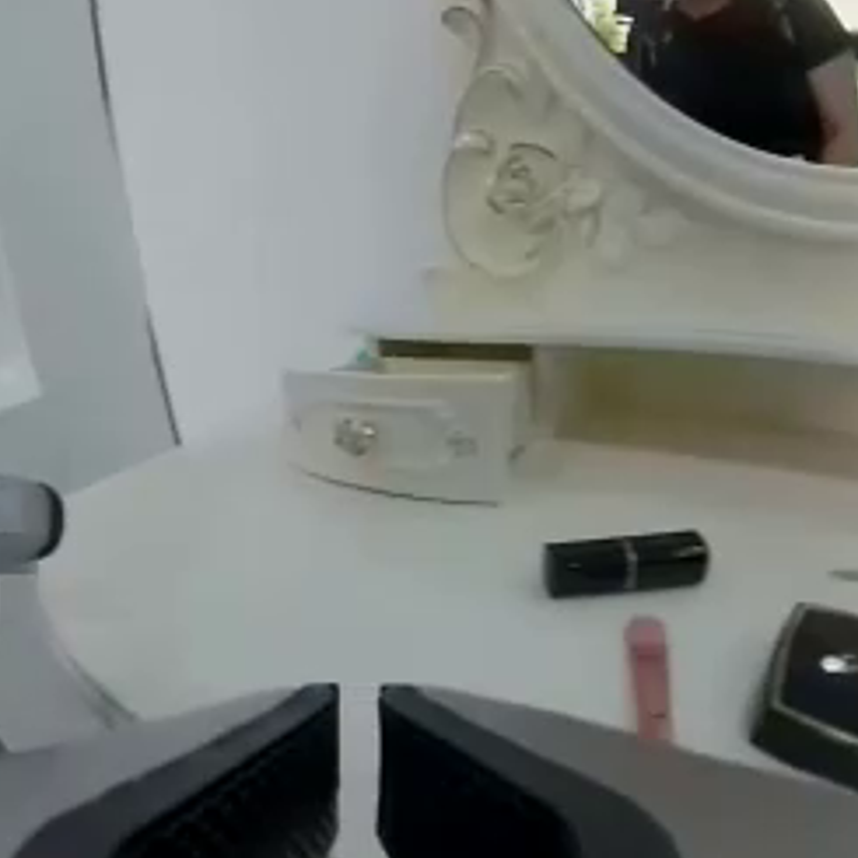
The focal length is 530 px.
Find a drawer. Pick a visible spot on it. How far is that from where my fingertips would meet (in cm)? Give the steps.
Where the fingertips would meet: at (324, 667), depth ≈ 10.7 cm
Drawer: at (439, 436), depth ≈ 30.3 cm
Ahead = object depth - fingertip depth = 30.3 - 10.7 = 19.6 cm
Right of the fingertips ≈ 5.5 cm
Down from the fingertips ≈ -4.3 cm
Distance = sqrt(ahead^2 + right^2 + down^2) = sqrt(19.6^2 + 5.5^2 + (-4.3)^2) = 20.8 cm
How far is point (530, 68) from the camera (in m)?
0.370
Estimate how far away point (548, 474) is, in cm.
33.3
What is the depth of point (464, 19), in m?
0.388
